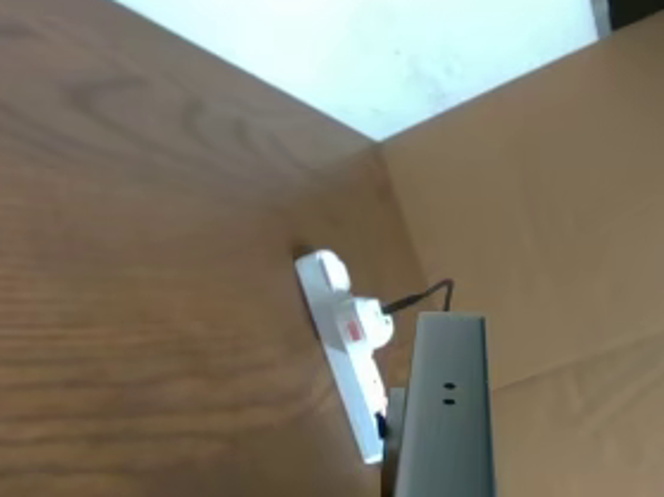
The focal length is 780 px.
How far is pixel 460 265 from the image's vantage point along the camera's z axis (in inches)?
43.83

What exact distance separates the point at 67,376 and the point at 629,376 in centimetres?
79.4

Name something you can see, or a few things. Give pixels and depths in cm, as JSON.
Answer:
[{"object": "socket", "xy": [348, 329], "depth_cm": 73.1}, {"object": "phone", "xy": [443, 457], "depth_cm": 9.0}]

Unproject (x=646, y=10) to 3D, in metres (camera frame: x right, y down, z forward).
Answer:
(0.429, -0.325, 1.025)

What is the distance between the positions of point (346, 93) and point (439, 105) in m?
0.204

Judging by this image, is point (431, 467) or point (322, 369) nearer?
point (431, 467)

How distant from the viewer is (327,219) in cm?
87.9

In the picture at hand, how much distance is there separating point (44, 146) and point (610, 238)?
2.508 feet

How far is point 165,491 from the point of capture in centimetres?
46.2

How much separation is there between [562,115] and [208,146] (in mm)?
573

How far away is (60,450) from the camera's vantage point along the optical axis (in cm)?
40.5

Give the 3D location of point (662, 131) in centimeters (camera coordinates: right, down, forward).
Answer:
(44.3, -15.7, 99.7)

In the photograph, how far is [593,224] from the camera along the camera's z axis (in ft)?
3.384

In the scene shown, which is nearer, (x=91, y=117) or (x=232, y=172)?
(x=91, y=117)

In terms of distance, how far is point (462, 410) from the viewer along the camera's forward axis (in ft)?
0.318

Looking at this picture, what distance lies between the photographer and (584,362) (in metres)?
1.028

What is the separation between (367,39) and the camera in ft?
2.761

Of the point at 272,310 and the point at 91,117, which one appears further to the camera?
the point at 272,310
